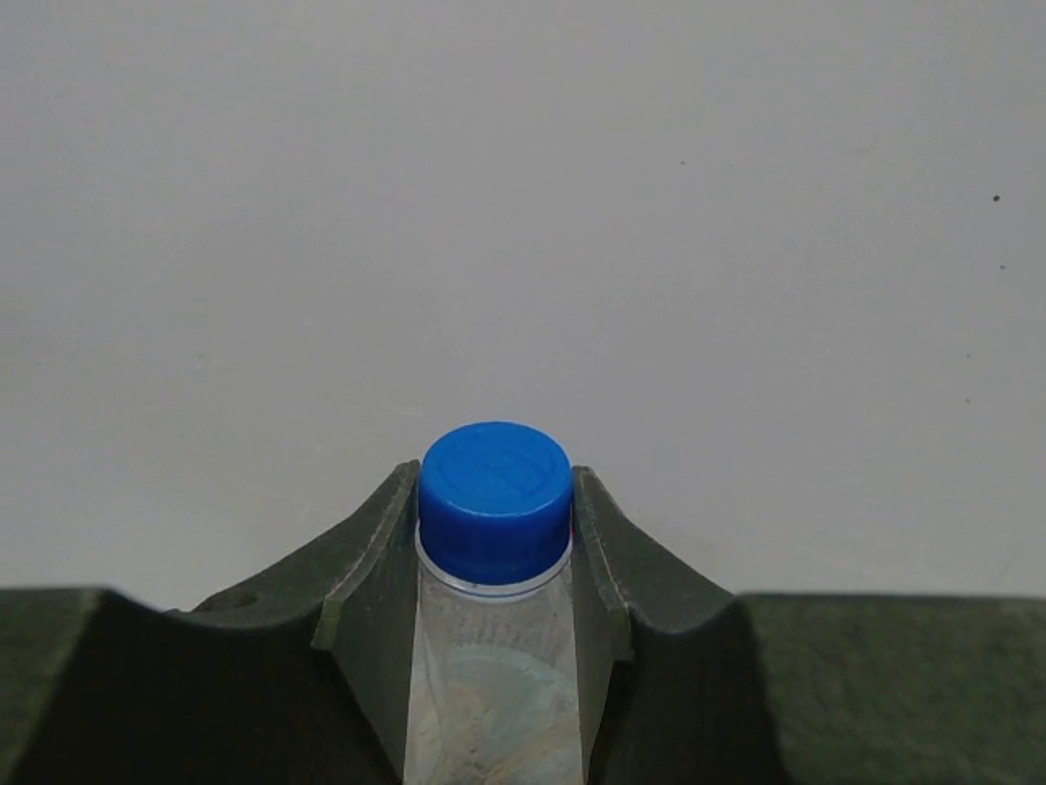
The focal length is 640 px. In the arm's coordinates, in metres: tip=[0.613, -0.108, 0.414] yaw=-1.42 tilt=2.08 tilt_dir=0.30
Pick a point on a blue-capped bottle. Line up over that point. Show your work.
Blue-capped bottle: pixel (496, 666)
Where the gripper would land: (499, 481)
Offset right in the picture ≈ 0.009 m
Offset up in the picture ≈ -0.019 m
Picture right, in the arm's axes = (cos(yaw), sin(yaw)) = (cos(-1.42), sin(-1.42)) = (0.150, -0.989)
Picture up, in the arm's axes = (-sin(yaw), cos(yaw)) = (0.989, 0.150)
Move = offset right · picture right + offset up · picture up = 0.009 · (0.150, -0.989) + (-0.019) · (0.989, 0.150) = (-0.017, -0.012) m
Goal = tip + move = (0.613, -0.108) + (-0.017, -0.012) = (0.596, -0.120) m
Distance to move = √((-0.017)² + (-0.012)²) = 0.021 m
Lined up before moving (within 0.02 m)? 0.021 ≥ 0.02, so no
